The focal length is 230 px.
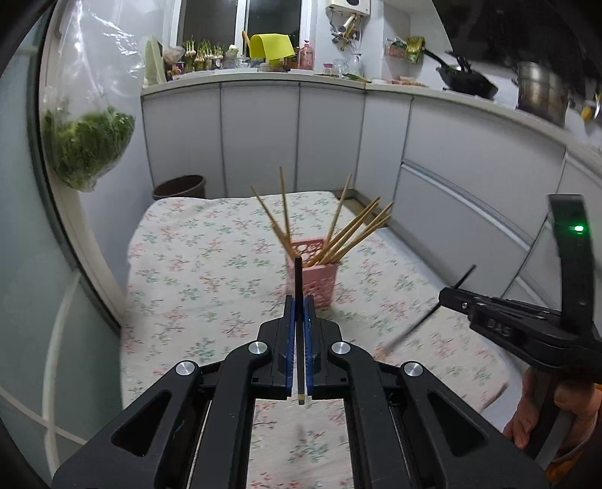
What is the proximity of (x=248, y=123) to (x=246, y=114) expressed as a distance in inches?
2.13

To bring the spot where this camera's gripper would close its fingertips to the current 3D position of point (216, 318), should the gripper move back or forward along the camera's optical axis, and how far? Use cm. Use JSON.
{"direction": "forward", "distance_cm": 23.3}

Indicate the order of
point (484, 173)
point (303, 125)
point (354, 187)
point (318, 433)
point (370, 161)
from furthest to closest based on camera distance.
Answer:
point (354, 187)
point (370, 161)
point (303, 125)
point (484, 173)
point (318, 433)

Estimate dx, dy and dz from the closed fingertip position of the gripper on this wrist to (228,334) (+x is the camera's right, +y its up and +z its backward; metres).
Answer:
(-0.117, -0.108, -0.209)

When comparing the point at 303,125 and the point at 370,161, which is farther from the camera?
the point at 370,161

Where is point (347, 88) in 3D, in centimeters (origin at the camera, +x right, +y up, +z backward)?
(25.2, 87.0, -104.7)

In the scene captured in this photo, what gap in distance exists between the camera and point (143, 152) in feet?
2.799

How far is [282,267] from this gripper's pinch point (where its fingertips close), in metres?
0.352

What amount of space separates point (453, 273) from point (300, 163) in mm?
967

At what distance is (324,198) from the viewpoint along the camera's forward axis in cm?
75.3

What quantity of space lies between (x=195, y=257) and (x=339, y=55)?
1.790m

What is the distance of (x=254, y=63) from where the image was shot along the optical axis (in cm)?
124.3

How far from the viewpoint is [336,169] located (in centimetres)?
134.1

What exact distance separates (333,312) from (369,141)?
112.6 centimetres

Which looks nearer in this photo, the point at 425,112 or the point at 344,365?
the point at 344,365

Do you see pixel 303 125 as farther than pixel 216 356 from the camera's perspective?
Yes

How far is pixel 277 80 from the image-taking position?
926 mm

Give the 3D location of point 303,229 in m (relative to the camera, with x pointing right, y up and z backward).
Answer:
(0.006, 0.042, -0.593)

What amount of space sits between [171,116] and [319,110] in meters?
0.760

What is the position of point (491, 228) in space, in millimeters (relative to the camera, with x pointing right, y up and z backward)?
(668, 61, -609)

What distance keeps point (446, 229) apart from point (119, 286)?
42.94 inches

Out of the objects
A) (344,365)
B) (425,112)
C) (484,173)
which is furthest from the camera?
(425,112)

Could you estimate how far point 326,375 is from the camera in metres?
0.066

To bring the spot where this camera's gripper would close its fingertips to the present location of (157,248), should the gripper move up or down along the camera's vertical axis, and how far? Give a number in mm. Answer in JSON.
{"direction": "up", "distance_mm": 30}

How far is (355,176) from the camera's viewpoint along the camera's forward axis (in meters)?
1.411

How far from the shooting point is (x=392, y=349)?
1.059 feet

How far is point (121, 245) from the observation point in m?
0.606
